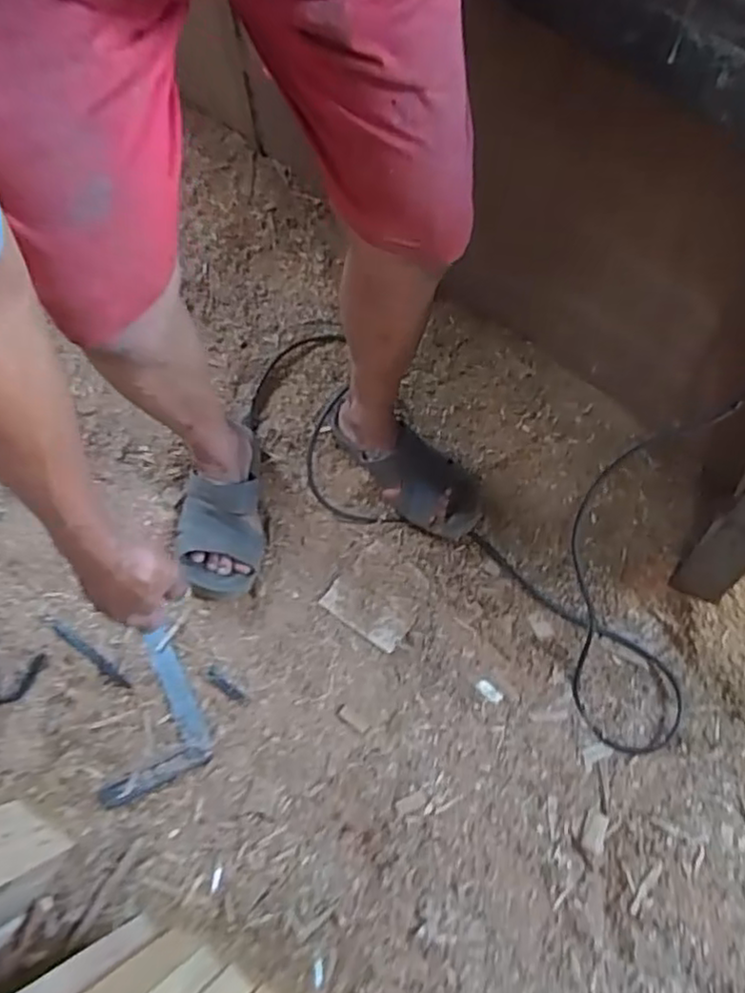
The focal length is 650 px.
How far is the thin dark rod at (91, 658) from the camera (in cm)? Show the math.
Edges: (53, 621), (128, 689)
Actual size ≈ 12.8 cm
Apparent size = √((128 - 53)² + (689 - 621)²) = 101 px
Depth = focal length × actual size / apparent size = 650 × 12.8 / 101 = 82.4 cm
